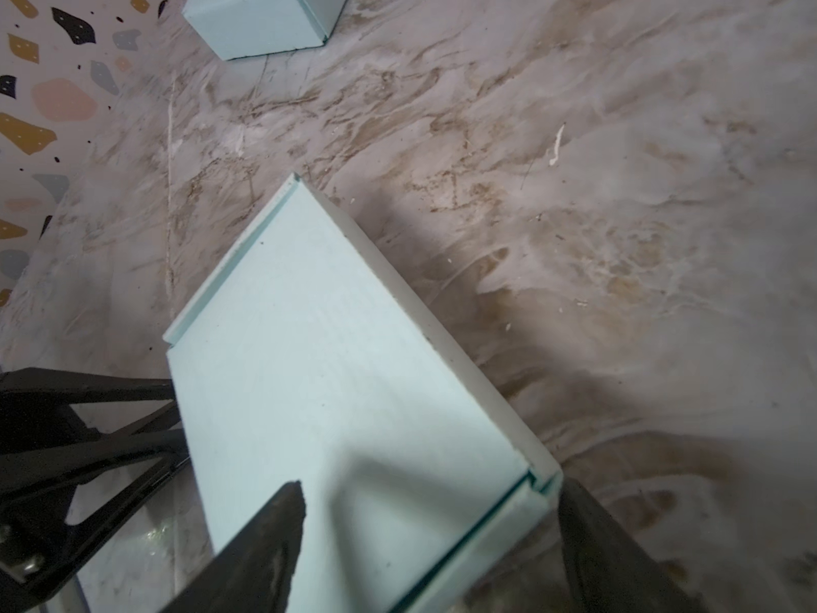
TCP to the lid at <329, 372> along tool axis	3.3 cm
the lid at <329, 372> left-right relation to gripper	left
